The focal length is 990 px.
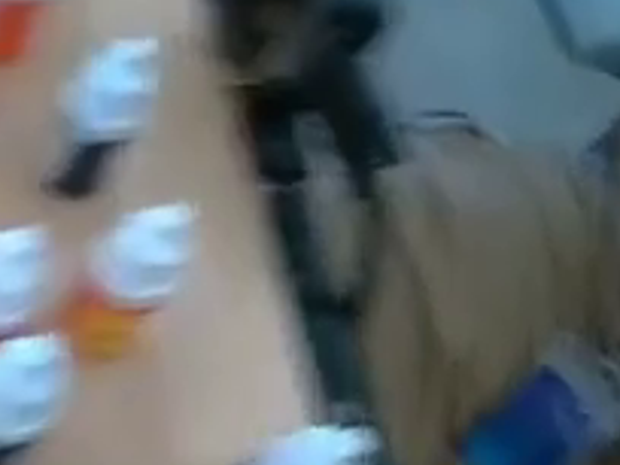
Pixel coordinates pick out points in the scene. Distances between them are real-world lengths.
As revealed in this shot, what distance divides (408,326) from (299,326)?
38.2 cm

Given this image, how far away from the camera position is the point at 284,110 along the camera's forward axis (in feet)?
0.955

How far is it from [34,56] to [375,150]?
10.0cm

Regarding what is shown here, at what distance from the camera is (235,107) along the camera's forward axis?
0.310 m

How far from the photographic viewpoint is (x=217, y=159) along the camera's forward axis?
11.72 inches

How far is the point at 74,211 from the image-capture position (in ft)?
0.844

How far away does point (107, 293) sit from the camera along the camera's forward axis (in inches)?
8.43

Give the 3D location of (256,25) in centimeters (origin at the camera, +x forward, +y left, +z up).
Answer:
(28.4, 1.6, 5.7)

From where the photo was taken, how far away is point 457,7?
2.253 meters

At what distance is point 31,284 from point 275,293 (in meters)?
0.099

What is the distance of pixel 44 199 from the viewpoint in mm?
254

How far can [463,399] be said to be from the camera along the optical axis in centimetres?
65.9

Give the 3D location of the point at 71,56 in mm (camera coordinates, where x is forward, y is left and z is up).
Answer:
(290, 71, 52)

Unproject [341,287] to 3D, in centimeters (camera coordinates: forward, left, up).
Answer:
(28.6, -0.8, -1.6)

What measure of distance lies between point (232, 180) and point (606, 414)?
40.5 cm

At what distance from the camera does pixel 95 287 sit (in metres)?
0.216
